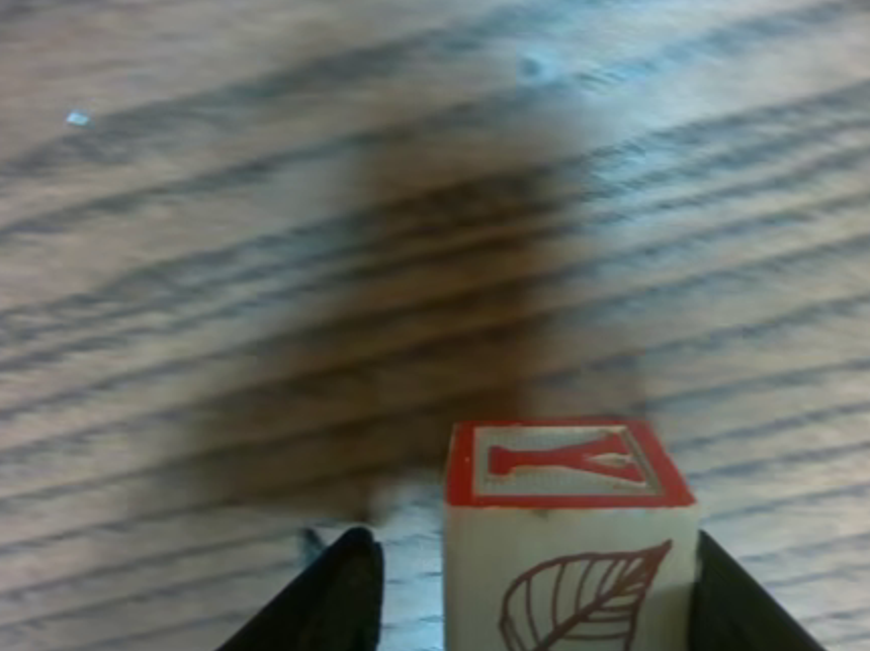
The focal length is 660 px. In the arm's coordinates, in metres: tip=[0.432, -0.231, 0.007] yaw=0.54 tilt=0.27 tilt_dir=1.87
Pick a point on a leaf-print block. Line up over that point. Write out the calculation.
Leaf-print block: pixel (571, 520)
Where the gripper would land: (511, 565)
Error right in the picture ≈ 0.005 m
Error up in the picture ≈ 0.017 m
Picture right, in the arm's axes = (cos(yaw), sin(yaw)) = (cos(0.54), sin(0.54)) = (0.858, 0.514)
Picture up, in the arm's axes = (-sin(yaw), cos(yaw)) = (-0.514, 0.858)
Move = error right * picture right + error up * picture up = 0.005 * (0.858, 0.514) + 0.017 * (-0.514, 0.858) = (-0.004, 0.017) m
New position = tip + move = (0.432, -0.231) + (-0.004, 0.017) = (0.428, -0.214) m
Length of the move = sqrt((-0.004)^2 + 0.017^2) = 0.017 m
Lined up already (within 0.02 m)? 0.017 < 0.02, so yes
